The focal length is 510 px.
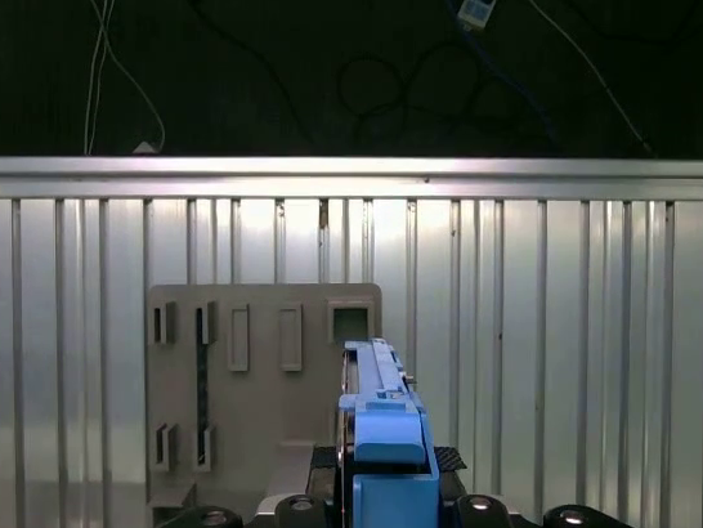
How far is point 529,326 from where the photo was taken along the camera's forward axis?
470 mm

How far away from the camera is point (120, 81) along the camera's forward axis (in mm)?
1303

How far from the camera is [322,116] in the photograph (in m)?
1.307

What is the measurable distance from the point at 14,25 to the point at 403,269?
1.381 metres

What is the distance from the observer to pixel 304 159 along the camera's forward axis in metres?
0.465

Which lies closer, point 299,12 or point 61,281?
point 61,281

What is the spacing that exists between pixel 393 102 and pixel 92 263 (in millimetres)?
1000

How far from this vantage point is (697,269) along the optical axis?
1.549 feet

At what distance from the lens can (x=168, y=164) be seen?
0.462 m

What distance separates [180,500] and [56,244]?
25.4cm

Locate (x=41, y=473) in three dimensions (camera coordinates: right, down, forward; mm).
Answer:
(-285, 193, 460)

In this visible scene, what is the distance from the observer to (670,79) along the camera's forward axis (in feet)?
4.305

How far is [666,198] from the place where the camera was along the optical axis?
1.544ft

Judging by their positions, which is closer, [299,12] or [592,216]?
[592,216]

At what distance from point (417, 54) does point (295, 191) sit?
38.78 inches

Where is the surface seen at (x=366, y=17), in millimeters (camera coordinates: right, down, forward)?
(38, -626, 1304)

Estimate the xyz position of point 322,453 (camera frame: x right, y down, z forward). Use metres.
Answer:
(-0.008, 0.055, 0.146)

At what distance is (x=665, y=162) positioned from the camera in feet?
1.538

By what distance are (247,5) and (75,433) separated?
3.848 ft

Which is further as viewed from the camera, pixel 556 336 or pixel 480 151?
pixel 480 151

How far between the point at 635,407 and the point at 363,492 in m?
0.441
